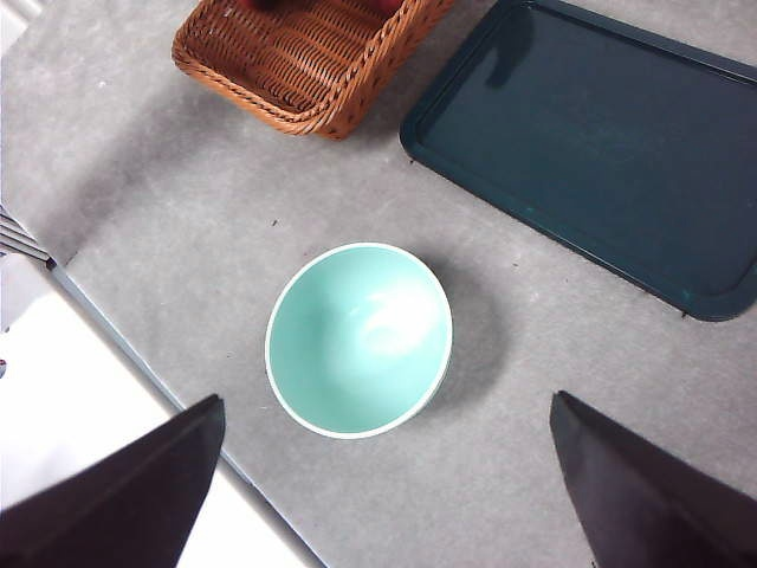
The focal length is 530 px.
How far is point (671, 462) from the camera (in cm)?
8.9
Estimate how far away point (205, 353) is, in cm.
41.4
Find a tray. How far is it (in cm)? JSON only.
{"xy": [593, 142], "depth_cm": 36.5}
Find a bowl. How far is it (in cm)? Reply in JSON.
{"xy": [357, 339], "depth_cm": 37.4}
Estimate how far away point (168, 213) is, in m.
0.476
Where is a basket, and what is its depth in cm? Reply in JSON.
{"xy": [303, 58], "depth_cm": 47.3}
